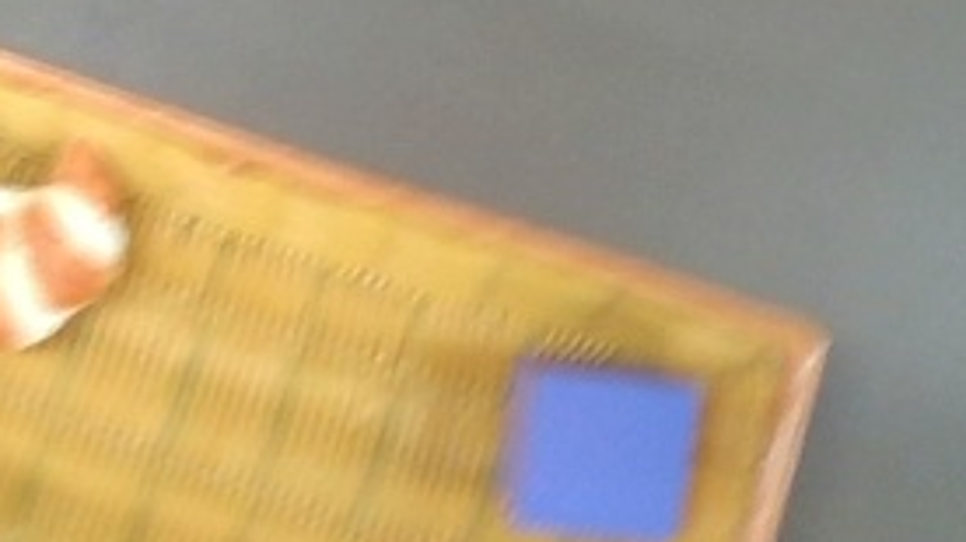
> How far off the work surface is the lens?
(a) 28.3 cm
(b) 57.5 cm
(b) 57.5 cm
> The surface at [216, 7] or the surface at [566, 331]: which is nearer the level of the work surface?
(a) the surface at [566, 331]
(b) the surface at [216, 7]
(b) the surface at [216, 7]
